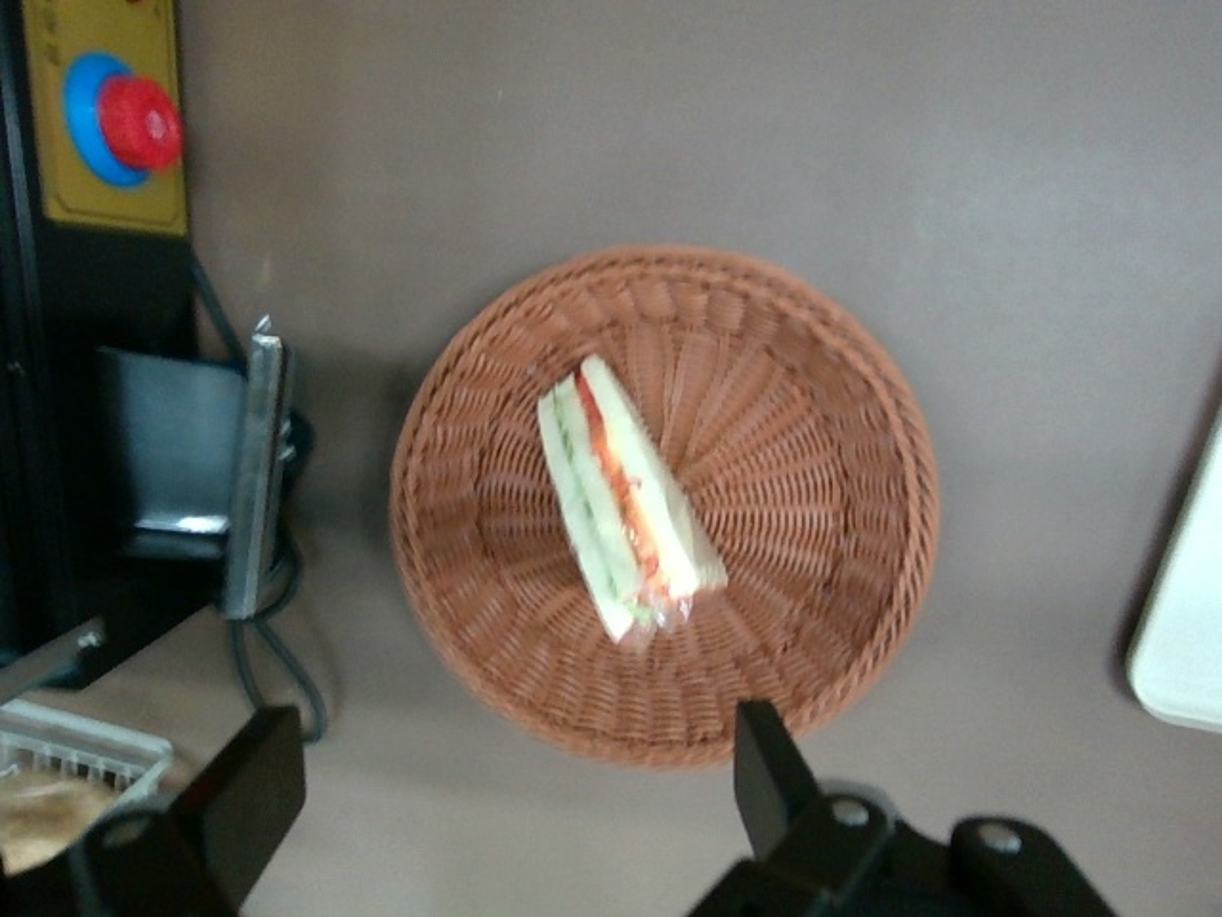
the round reddish-brown woven wicker basket, width
(in centimeters) Digits only. Answer: 28.9
